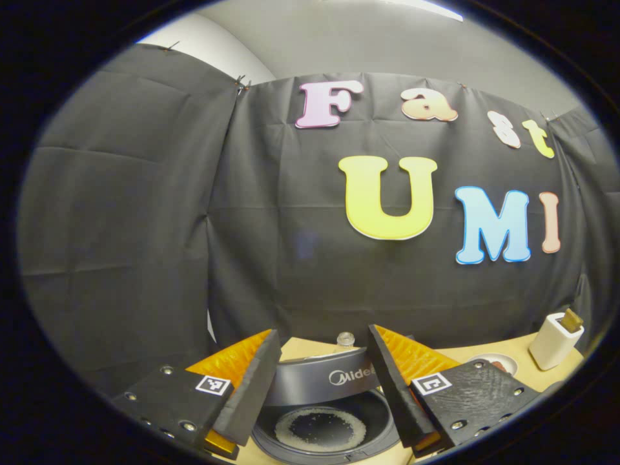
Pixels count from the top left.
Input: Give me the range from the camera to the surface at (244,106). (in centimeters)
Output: 85.7 cm
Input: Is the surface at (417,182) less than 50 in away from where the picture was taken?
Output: yes
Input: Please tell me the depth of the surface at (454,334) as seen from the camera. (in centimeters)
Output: 55.9 cm
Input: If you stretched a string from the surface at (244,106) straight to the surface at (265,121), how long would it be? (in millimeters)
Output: 215 mm
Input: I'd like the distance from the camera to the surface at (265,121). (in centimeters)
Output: 82.3 cm
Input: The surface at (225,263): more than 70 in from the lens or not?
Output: no
